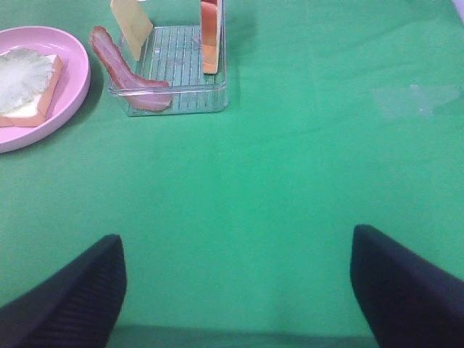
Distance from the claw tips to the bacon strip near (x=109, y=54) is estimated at 33.7 centimetres.
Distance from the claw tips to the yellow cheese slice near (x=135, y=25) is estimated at 43.4 centimetres.
